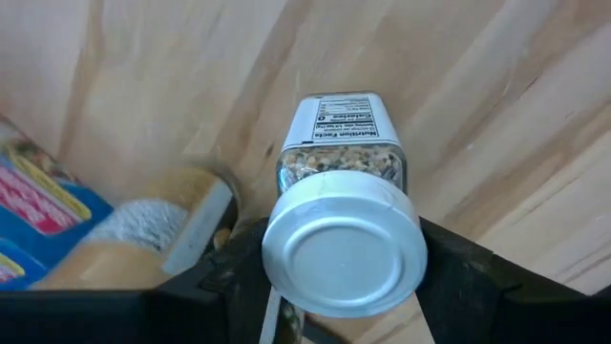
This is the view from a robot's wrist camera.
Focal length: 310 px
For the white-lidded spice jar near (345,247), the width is 36 mm.
